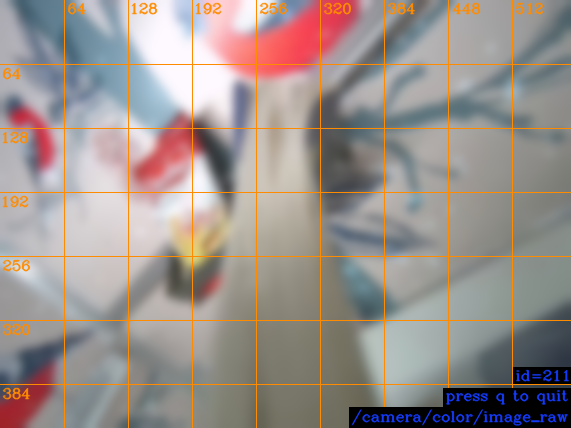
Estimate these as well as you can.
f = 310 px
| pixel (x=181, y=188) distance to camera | 522 mm. |
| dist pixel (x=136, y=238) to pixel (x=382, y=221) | 551 mm. |
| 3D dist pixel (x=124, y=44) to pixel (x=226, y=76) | 189 mm. |
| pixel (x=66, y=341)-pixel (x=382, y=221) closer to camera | Pixel (x=382, y=221). |
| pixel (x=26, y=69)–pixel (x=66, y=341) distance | 618 mm. |
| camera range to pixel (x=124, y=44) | 518 mm. |
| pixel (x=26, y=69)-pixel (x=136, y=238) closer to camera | Pixel (x=26, y=69). |
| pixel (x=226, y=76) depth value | 523 mm. |
